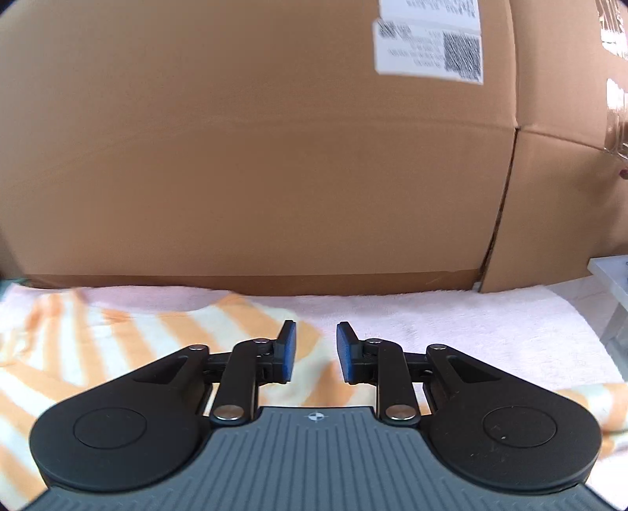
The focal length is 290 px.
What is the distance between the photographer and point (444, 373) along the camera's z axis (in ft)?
0.238

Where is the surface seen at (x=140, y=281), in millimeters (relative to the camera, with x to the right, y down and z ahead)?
(-198, 21, 278)

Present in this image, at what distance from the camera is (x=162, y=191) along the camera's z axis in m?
0.222

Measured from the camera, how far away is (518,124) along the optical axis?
0.164 meters

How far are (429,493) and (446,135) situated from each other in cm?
20.5

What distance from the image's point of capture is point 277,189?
0.709ft

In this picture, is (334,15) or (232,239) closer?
(334,15)

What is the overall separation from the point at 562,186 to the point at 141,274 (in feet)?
1.395

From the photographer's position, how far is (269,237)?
24.2 cm

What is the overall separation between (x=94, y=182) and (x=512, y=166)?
375mm

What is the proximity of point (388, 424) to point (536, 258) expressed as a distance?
10.38 inches

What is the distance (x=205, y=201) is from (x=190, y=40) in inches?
5.23

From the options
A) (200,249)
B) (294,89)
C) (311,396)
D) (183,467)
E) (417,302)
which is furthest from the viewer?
(200,249)

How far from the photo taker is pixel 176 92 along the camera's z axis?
0.561 feet

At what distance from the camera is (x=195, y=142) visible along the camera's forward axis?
7.67 inches

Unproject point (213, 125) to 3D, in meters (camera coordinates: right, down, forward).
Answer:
(-0.078, -0.100, 0.187)

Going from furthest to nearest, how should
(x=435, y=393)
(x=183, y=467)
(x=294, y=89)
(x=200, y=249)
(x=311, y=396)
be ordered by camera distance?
(x=200, y=249), (x=294, y=89), (x=311, y=396), (x=435, y=393), (x=183, y=467)

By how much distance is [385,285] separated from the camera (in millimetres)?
254

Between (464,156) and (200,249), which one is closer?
(464,156)

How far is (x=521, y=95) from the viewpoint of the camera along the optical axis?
15.1 centimetres

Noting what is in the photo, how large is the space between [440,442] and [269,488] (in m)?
0.033

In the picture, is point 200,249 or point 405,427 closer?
point 405,427

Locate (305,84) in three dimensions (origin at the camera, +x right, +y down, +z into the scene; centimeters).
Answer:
(-1.0, -11.7, 16.7)
